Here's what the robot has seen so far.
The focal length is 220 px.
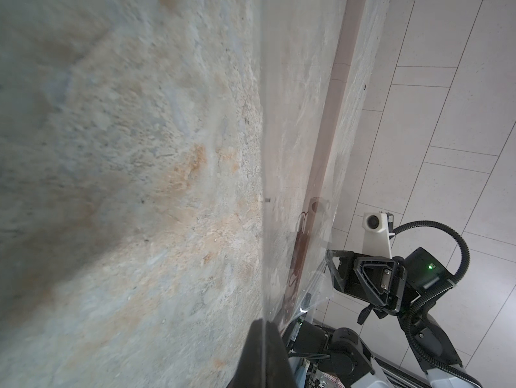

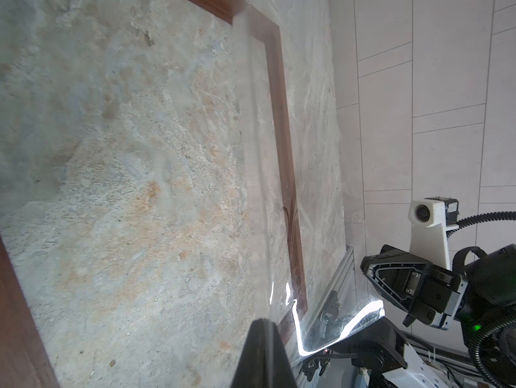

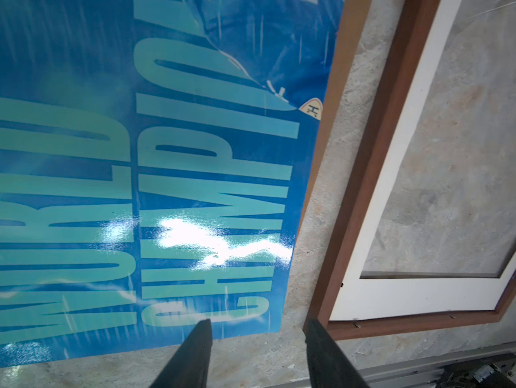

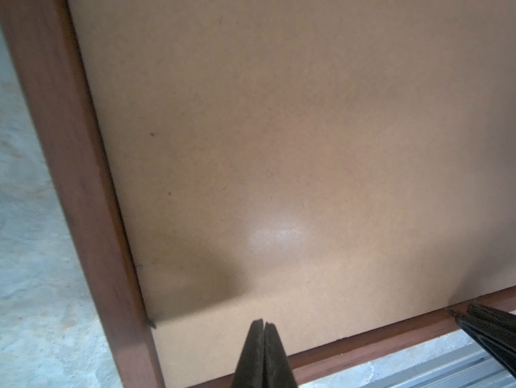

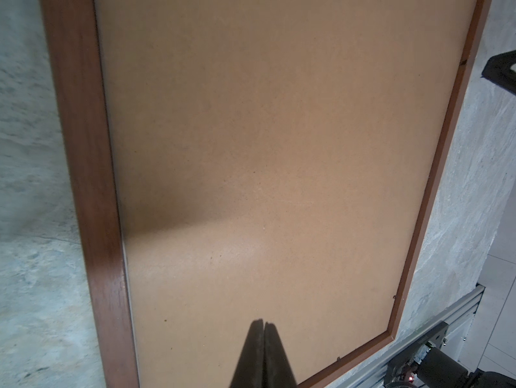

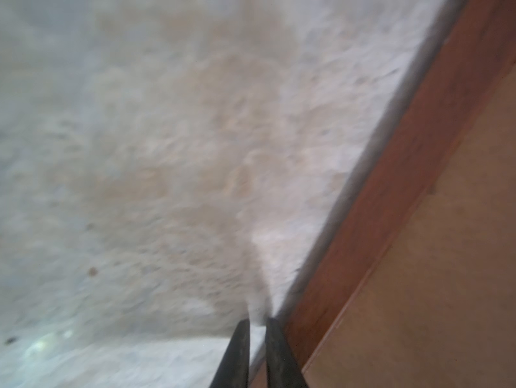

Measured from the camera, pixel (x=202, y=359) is 9.2 centimeters away.
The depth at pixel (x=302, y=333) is 8.8 centimeters.
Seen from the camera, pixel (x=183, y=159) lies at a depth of 5.7 centimeters.
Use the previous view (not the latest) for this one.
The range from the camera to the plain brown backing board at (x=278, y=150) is 14.7 centimeters.
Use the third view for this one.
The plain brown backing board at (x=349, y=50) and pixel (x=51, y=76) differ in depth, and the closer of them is pixel (x=51, y=76).
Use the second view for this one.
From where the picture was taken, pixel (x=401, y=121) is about 57.7 centimeters away.
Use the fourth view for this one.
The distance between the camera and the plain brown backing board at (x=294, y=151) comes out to 10.0 centimeters.
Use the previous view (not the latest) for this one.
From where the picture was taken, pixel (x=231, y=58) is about 12.1 centimeters away.
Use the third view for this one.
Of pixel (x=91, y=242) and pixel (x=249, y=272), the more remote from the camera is pixel (x=249, y=272).
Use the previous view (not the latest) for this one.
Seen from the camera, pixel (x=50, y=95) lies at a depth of 9.2 centimeters.
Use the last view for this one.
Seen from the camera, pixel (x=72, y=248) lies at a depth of 5.8 centimeters.
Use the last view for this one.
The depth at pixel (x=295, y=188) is 7.0 centimeters.
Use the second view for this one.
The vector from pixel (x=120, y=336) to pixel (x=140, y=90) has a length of 17.8 centimeters.
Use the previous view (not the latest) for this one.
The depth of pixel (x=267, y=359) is 6.7 centimeters.
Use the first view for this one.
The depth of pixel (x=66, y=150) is 6.7 centimeters.
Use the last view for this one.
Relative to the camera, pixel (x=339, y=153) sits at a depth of 7.0 centimeters.
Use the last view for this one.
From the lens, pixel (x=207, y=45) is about 4.9 centimeters away.
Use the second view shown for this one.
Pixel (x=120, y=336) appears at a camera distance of 15.9 centimeters.
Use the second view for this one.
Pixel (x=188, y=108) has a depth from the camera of 21.4 centimeters.
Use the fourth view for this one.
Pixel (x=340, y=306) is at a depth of 13.1 centimeters.
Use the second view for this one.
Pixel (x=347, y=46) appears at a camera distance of 60.7 centimeters.
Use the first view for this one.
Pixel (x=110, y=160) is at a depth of 7.9 centimeters.
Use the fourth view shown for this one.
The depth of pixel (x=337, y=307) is 13.0 centimeters.
